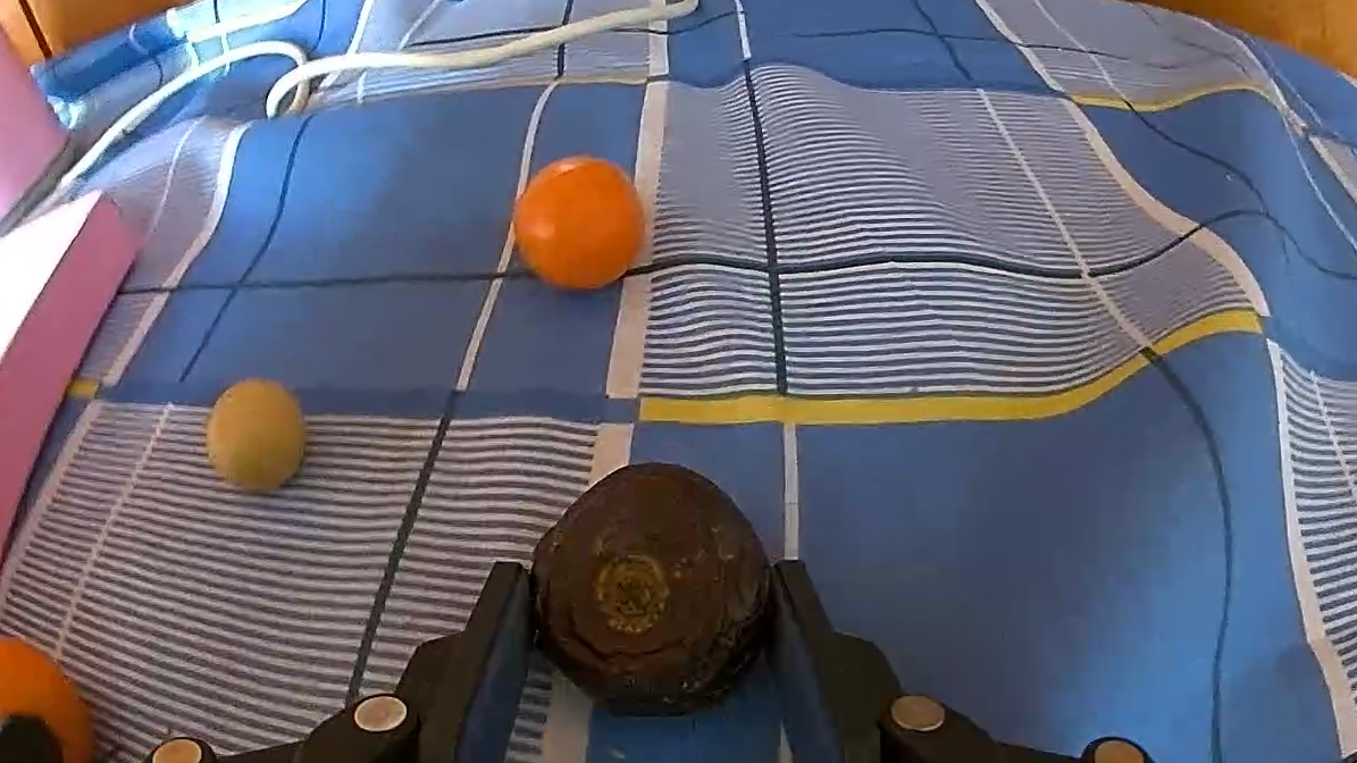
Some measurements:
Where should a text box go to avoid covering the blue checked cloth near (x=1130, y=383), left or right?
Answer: left
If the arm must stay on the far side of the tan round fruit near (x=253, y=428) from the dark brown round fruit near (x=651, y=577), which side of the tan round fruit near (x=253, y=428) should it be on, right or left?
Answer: left
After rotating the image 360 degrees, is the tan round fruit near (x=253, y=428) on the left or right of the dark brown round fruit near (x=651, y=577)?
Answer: left
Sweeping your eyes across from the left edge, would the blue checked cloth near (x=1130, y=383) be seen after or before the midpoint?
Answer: after
